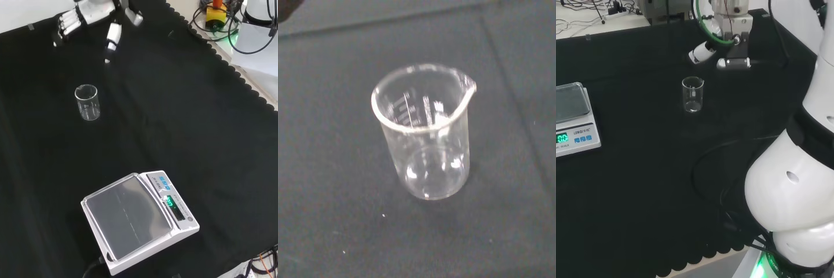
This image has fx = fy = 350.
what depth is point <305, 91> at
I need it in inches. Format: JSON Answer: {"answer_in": 15.9}
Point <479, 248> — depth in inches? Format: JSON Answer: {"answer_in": 10.5}
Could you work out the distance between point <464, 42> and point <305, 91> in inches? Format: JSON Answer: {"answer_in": 7.7}
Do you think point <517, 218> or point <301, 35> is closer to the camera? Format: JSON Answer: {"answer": "point <517, 218>"}
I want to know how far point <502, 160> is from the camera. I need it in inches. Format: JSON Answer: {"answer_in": 12.3}
